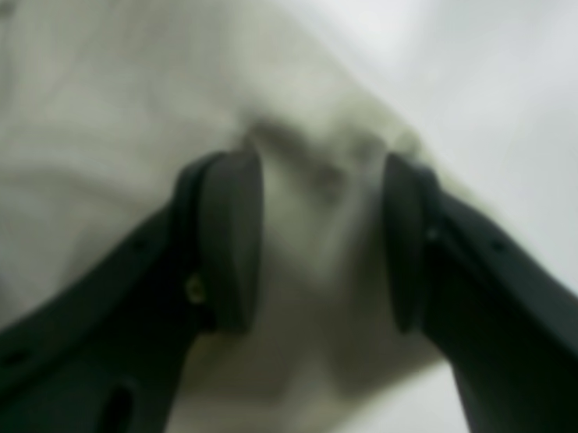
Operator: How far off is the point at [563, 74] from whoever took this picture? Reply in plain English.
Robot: The point at [563, 74] lies at roughly 144 mm from the camera.
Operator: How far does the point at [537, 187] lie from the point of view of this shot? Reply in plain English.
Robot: The point at [537, 187] has a depth from the camera of 150 mm.
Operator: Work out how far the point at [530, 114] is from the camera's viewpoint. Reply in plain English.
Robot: The point at [530, 114] appears at a camera distance of 148 mm.
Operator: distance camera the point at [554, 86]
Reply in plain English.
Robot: The range from the camera to the point at [554, 86] is 145 mm.
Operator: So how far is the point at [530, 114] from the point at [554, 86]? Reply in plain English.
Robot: The point at [554, 86] lies at a distance from the point at [530, 114] of about 13 mm.
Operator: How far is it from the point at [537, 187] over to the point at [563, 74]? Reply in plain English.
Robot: Going straight from the point at [537, 187] to the point at [563, 74] covers 41 mm.
